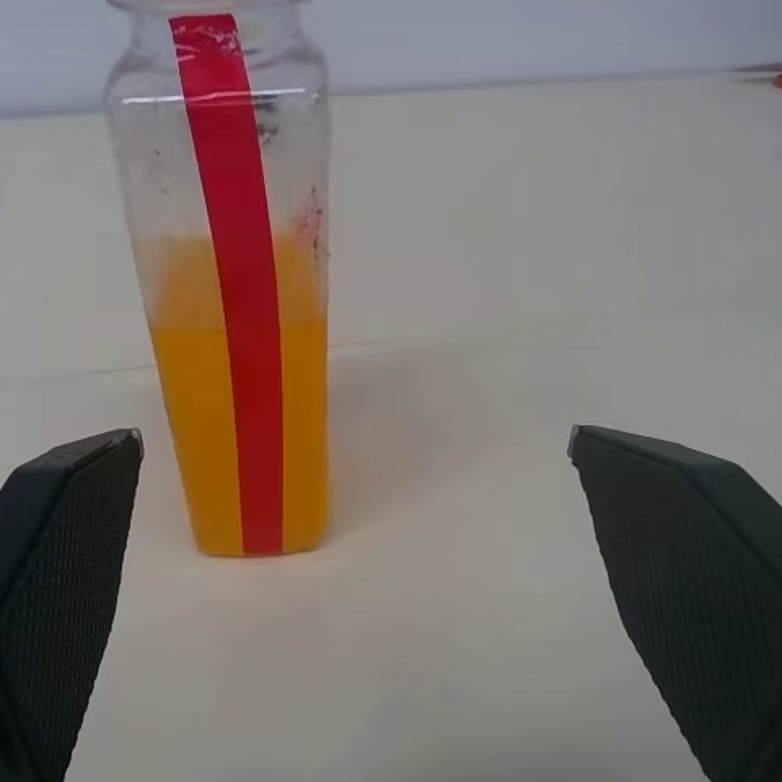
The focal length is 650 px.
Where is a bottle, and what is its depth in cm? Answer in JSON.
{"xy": [217, 85], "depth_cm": 12.2}
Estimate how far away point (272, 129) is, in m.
0.12
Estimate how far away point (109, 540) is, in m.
0.09
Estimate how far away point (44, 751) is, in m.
0.07
